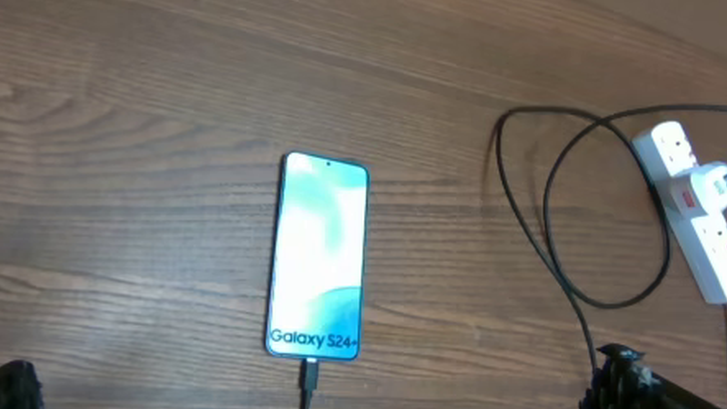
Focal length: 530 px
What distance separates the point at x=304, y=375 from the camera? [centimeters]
39.5

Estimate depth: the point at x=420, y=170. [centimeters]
49.4

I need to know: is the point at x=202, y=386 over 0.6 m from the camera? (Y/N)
N

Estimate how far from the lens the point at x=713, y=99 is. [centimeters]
74.5

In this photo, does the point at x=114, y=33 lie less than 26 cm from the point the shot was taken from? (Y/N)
N

